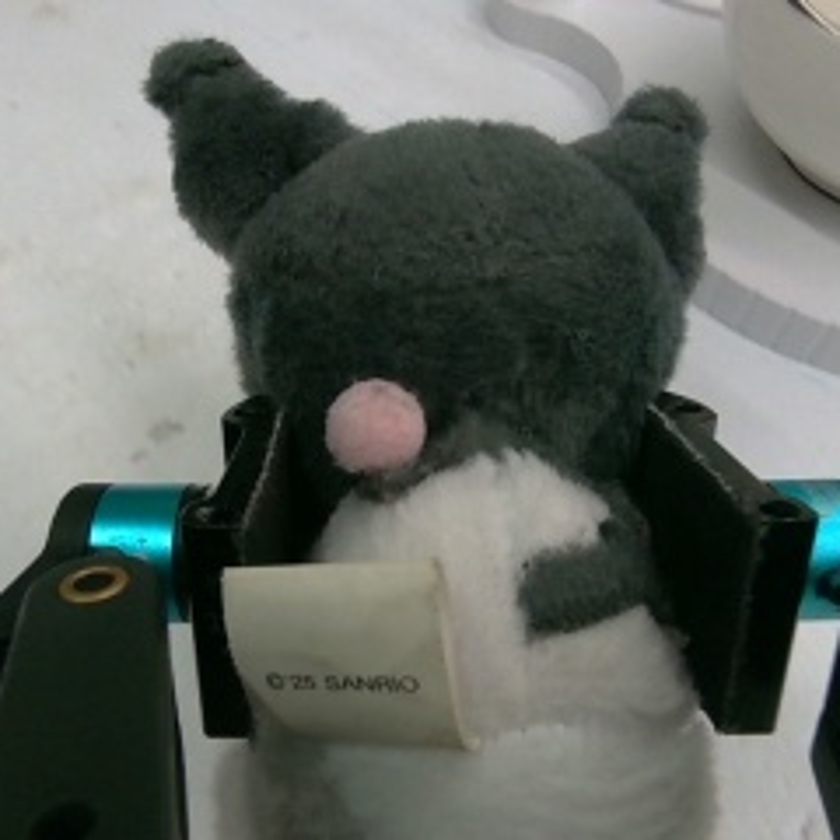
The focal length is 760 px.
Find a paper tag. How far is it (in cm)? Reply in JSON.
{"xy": [337, 624], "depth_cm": 5.6}
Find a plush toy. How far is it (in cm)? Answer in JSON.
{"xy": [467, 257], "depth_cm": 6.9}
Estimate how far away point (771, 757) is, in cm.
14.4
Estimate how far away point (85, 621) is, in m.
0.061
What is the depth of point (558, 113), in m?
0.270
